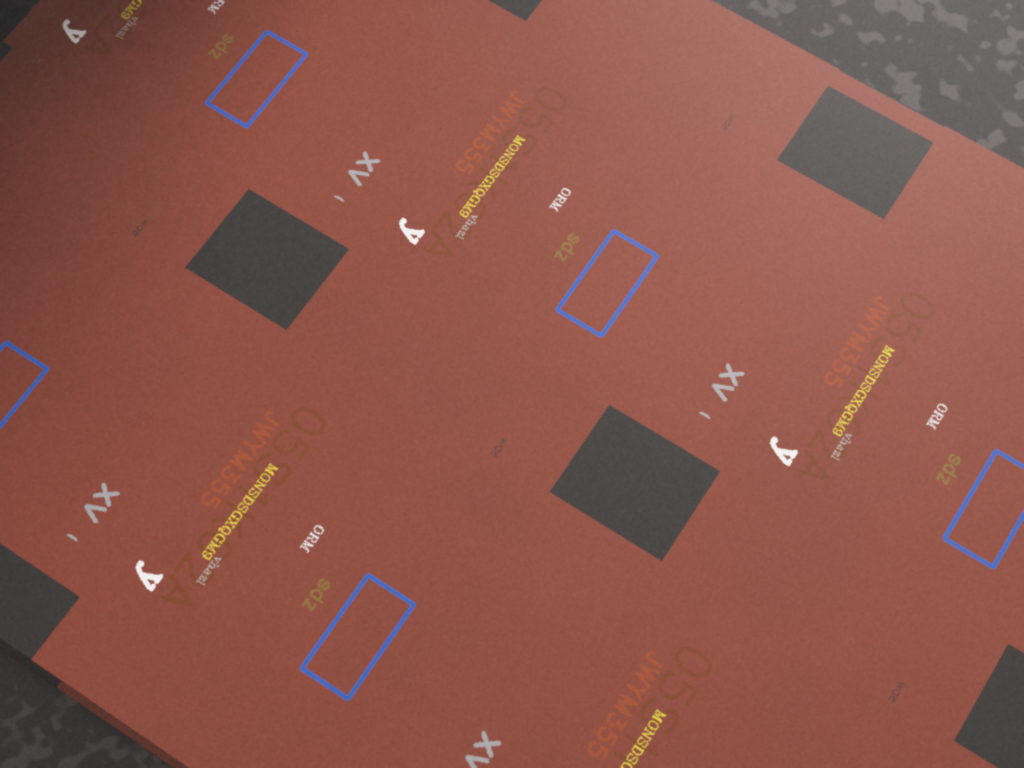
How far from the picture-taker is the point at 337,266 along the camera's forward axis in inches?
12.69

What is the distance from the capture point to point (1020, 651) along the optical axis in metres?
0.296

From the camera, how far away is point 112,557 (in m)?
0.301

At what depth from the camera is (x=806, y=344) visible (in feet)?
1.040

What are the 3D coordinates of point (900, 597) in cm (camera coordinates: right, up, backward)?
(6.3, -3.5, -29.9)

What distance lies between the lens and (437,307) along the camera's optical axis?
31.9cm

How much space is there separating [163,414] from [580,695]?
85 mm

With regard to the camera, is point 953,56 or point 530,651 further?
point 953,56

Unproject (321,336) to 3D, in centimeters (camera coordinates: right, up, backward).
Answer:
(-3.3, 0.8, -31.7)

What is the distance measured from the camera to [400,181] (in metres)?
0.329

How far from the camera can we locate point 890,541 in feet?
0.995

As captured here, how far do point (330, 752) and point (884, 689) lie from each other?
89 mm

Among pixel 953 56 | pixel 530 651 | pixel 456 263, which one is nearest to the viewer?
pixel 530 651

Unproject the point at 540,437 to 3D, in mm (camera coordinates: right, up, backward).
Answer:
(5, -9, -310)

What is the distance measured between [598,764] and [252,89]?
0.452ft

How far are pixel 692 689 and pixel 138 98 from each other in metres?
0.146

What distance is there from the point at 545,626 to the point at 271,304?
0.244 ft

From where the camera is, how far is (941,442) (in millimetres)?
310

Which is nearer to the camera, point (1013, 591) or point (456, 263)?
point (1013, 591)

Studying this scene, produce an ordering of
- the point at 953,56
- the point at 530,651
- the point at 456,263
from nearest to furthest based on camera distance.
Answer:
the point at 530,651
the point at 456,263
the point at 953,56

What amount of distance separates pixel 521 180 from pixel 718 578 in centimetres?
8.1

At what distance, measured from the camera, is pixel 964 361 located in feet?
1.037
